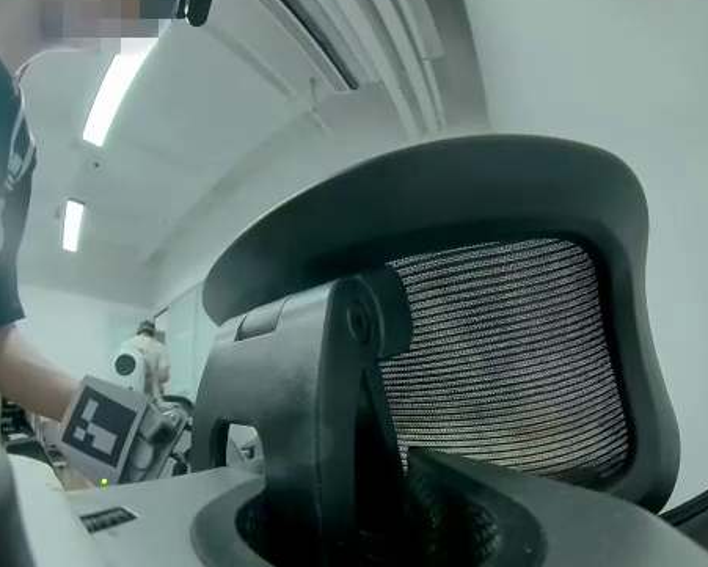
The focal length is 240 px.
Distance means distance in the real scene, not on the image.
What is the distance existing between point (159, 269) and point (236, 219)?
2263 mm

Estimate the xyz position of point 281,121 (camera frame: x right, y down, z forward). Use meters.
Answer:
(-0.700, -1.567, 2.098)

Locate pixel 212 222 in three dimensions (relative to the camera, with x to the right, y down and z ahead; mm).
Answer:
(-1793, -820, 2841)

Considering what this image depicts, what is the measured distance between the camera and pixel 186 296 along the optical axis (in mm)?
2943

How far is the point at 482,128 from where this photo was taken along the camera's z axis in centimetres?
143.6

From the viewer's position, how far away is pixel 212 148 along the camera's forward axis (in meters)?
2.212

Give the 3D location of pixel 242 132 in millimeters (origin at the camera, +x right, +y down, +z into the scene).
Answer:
(-1101, -1513, 2125)

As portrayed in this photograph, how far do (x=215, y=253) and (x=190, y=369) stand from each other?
4.702 feet

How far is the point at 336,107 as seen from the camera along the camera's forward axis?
2.202 metres

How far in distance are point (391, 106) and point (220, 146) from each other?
1713mm

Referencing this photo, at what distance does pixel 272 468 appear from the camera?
0.061m

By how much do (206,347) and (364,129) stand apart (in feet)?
8.911

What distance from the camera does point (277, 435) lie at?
66 millimetres

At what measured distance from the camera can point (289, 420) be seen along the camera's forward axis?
66 mm

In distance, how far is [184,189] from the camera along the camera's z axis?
2.590 m

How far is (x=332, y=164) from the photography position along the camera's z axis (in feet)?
6.656
